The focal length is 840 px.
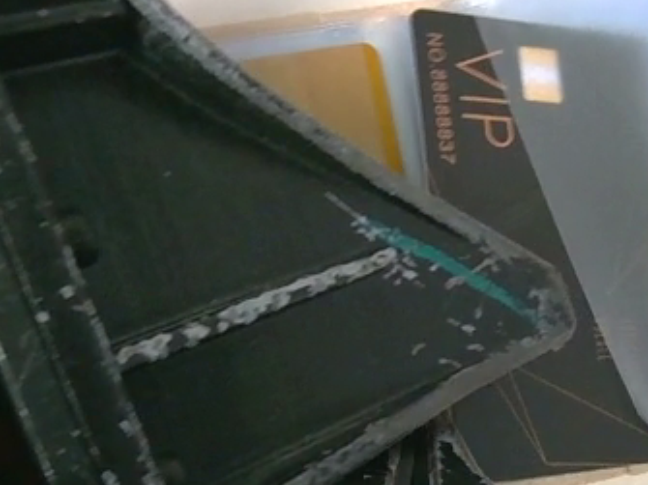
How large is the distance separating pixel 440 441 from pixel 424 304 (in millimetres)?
20

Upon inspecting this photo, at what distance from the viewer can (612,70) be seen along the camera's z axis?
0.165 m

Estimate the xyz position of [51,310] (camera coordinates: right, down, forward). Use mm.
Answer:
(-26, 7, 84)

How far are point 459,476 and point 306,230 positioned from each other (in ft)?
0.126

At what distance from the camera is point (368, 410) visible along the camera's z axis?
0.111 meters

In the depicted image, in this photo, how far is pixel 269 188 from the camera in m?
0.114

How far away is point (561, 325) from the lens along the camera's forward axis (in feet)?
0.428

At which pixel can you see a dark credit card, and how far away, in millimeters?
[563, 227], 156 millimeters

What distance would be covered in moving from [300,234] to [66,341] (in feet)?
0.126

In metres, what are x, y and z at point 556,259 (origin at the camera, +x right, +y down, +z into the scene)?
(0.044, 0.003, 0.154)

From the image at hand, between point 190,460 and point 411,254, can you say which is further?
point 411,254

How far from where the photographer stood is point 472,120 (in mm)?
158

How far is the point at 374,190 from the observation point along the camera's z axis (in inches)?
4.74

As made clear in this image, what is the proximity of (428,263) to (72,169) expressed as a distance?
0.049 meters

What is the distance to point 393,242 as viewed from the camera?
120mm

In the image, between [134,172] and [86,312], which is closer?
[86,312]

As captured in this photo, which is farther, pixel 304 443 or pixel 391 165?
pixel 391 165

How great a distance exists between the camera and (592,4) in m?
0.175
